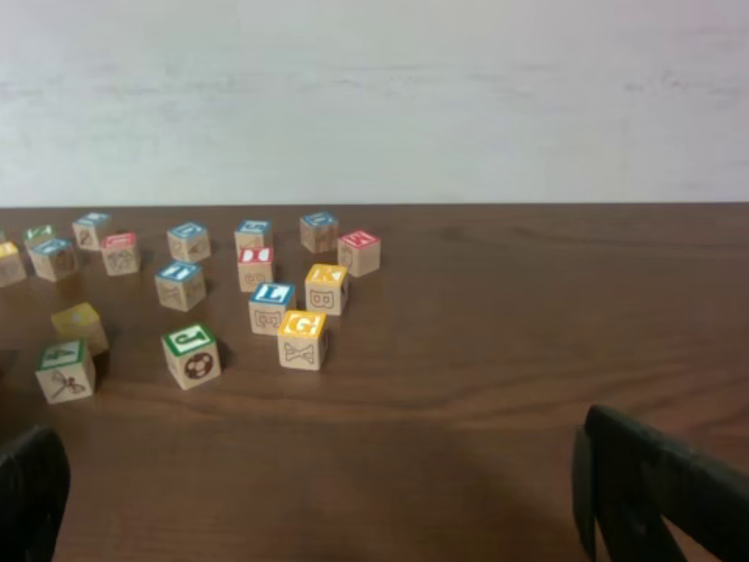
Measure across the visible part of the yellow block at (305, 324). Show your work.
True size ≈ 3.0 cm
Edge pixels: (282, 322), (324, 326)
Size in pixels = √((324 − 282)² + (326 − 322)²) = 42 px
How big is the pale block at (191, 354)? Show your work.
True size ≈ 3.9 cm
Edge pixels: (183, 330), (202, 383)
Size in pixels = √((202 − 183)² + (383 − 330)²) = 56 px
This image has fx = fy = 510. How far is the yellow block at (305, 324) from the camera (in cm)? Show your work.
Depth = focal length × true size / size in pixels = 510 × 3.0 / 42 = 36.4 cm
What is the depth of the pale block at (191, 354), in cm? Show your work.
Depth = focal length × true size / size in pixels = 510 × 3.9 / 56 = 35.5 cm
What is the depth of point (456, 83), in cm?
53.8
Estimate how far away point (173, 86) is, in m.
0.565
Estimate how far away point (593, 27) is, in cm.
50.0
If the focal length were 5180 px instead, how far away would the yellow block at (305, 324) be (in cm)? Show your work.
Depth = focal length × true size / size in pixels = 5180 × 3.0 / 42 = 370.0 cm
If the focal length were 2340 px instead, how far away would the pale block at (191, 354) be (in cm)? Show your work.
Depth = focal length × true size / size in pixels = 2340 × 3.9 / 56 = 163.0 cm
